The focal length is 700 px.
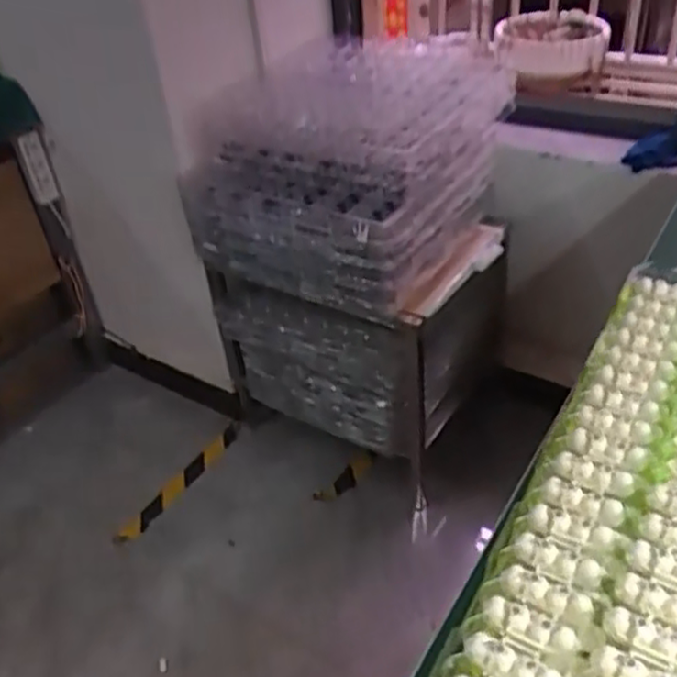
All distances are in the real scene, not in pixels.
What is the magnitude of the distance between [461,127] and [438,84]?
14.9 centimetres

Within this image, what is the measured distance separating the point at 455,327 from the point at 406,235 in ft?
1.344

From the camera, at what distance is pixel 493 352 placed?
5.204 feet

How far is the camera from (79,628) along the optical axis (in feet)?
4.596

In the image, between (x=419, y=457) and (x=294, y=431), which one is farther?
(x=294, y=431)

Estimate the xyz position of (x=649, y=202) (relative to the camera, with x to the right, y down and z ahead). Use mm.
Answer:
(601, -264, 1363)

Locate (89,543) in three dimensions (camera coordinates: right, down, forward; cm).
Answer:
(-54.4, 44.8, 153.7)

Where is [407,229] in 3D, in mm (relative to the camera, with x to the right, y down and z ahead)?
(115, -180, 1168)

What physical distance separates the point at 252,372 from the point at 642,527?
1.143m

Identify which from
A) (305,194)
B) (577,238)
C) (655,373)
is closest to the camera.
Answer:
(655,373)

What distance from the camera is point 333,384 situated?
1389 millimetres

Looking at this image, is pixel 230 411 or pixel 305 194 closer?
pixel 305 194

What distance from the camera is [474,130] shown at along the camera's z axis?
130.6cm

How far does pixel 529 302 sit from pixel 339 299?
488 millimetres

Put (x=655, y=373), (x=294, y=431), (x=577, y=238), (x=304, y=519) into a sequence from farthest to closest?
1. (x=294, y=431)
2. (x=304, y=519)
3. (x=577, y=238)
4. (x=655, y=373)

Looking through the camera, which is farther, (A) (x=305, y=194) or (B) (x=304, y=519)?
(B) (x=304, y=519)

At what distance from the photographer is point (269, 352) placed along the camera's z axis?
1.461 meters

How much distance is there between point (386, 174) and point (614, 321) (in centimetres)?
57.3

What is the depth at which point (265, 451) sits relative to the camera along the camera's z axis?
1.727m

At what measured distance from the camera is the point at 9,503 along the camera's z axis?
155.6 cm

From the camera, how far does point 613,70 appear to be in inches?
74.08

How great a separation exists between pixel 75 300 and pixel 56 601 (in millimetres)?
754

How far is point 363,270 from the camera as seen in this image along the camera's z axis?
47.86 inches
